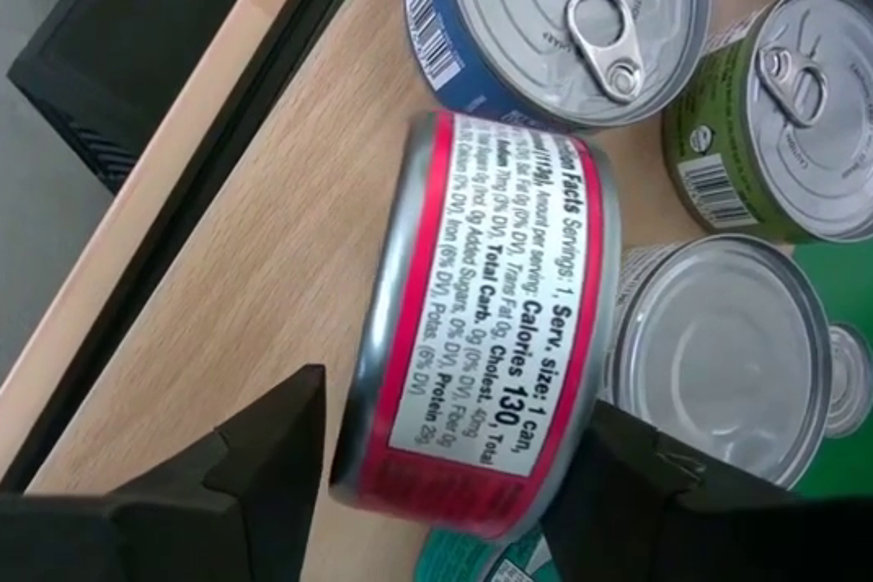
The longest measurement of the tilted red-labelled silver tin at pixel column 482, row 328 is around 2.6 inches.
